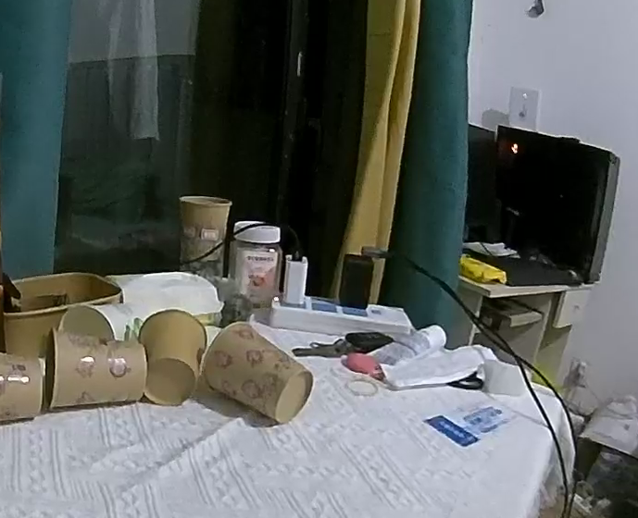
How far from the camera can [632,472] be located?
174.4 cm

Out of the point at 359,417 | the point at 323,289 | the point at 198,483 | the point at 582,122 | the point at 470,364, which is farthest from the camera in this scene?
the point at 582,122

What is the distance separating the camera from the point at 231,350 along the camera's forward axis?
19.90 inches

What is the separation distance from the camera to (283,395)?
0.484 metres

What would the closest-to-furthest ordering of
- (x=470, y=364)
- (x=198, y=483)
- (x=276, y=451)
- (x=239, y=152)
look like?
(x=198, y=483)
(x=276, y=451)
(x=470, y=364)
(x=239, y=152)

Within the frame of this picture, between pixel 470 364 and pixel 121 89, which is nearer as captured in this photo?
pixel 470 364

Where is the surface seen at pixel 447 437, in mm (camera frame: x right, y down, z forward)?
(132, 164, 530)

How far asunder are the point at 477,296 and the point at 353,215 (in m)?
0.401

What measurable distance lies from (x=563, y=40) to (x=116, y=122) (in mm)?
1733

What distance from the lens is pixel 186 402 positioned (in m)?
0.513

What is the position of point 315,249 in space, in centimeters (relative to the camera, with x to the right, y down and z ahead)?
(-0.8, -2.2, 132.2)

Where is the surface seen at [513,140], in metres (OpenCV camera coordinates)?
(0.727, -0.447, 1.979)

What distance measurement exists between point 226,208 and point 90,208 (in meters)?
0.711

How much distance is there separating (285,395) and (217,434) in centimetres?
6.9

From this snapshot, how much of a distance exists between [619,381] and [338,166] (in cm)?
151.9

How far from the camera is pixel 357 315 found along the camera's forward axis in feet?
2.505

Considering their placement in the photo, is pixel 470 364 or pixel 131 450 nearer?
pixel 131 450

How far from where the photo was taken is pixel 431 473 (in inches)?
18.27

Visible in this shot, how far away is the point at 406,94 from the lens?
1.215 m

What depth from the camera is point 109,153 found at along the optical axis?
1426 millimetres

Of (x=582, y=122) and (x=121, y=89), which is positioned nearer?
(x=121, y=89)

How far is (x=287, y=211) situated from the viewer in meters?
1.349

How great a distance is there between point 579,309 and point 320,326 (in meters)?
1.453
